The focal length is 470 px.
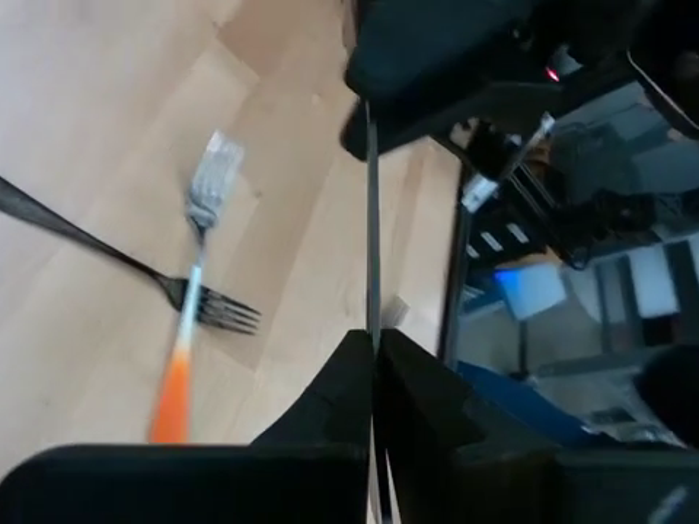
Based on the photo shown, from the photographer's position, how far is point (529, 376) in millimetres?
2280

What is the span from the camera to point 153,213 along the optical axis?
293mm

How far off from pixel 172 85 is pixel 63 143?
97 millimetres

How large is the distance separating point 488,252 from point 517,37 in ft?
2.215

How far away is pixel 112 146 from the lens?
11.27 inches

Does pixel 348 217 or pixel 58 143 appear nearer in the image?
pixel 58 143

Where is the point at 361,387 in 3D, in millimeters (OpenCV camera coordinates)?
(2, 20, 74)

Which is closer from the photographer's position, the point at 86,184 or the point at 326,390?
the point at 326,390

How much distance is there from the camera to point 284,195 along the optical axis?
38.2 cm

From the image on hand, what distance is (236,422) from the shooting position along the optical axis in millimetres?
293

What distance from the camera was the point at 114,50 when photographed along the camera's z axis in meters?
0.306

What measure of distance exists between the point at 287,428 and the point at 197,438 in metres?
0.240

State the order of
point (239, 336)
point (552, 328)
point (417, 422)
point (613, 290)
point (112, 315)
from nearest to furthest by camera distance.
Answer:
point (417, 422), point (112, 315), point (239, 336), point (552, 328), point (613, 290)

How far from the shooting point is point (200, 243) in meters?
0.311

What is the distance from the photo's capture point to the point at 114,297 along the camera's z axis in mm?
260

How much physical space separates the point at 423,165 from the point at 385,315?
0.219 meters

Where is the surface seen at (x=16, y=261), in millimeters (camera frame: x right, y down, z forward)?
(-169, 0, 230)

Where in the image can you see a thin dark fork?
(370, 219)
